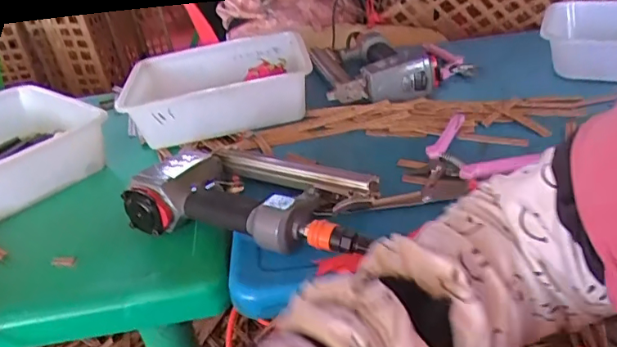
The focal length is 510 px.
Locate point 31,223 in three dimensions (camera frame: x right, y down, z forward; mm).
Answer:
(-330, 59, 602)

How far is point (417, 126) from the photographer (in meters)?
0.647

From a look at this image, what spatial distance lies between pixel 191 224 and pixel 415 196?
0.787 feet

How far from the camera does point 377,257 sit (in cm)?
24.9

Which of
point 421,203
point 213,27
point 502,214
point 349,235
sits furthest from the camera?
point 213,27

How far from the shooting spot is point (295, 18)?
1.091 m

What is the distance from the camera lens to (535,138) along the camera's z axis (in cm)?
59.7

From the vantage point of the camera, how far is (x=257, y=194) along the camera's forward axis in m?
0.564

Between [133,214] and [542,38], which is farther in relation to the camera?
[542,38]

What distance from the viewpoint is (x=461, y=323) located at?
0.737 feet

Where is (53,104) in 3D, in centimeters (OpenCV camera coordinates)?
(-38.7, -10.5, 76.7)

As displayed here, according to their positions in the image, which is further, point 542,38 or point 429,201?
point 542,38

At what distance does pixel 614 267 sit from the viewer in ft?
0.721

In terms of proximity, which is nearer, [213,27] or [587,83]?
[587,83]

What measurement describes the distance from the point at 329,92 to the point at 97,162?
1.097 ft

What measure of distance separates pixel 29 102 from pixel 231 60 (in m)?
0.329

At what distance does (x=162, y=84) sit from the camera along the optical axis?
823 millimetres

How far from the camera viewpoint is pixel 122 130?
78.6cm

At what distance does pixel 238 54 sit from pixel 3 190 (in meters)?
0.395

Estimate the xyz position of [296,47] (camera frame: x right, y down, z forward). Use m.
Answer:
(-0.018, -0.191, 0.768)

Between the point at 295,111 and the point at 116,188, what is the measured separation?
25.6 centimetres

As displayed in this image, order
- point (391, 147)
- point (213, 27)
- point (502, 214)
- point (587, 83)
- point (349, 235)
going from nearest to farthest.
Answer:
point (502, 214), point (349, 235), point (391, 147), point (587, 83), point (213, 27)

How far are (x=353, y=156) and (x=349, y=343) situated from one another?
1.434 feet
